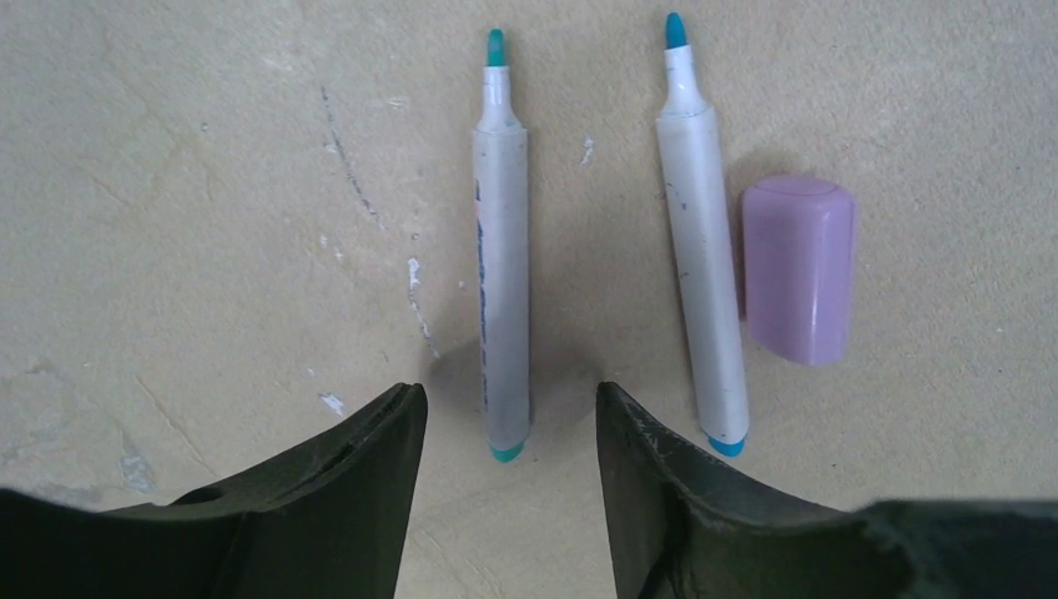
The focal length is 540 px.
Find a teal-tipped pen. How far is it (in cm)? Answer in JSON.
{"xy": [497, 56], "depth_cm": 11.2}
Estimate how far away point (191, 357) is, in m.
0.163
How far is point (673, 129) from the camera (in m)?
0.114
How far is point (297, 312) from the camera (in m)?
0.152
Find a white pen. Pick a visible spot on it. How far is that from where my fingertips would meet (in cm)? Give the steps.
Where the fingertips would meet: pixel (509, 392), depth ≈ 14.8 cm
White pen: pixel (689, 136), depth ≈ 11.3 cm
Ahead = object depth - fingertip depth = 11.3 - 14.8 = -3.5 cm
Right of the fingertips ≈ 3.9 cm
Down from the fingertips ≈ -5.9 cm
Straight-line distance = sqrt(ahead^2 + right^2 + down^2) = sqrt((-3.5)^2 + 3.9^2 + (-5.9)^2) = 7.9 cm
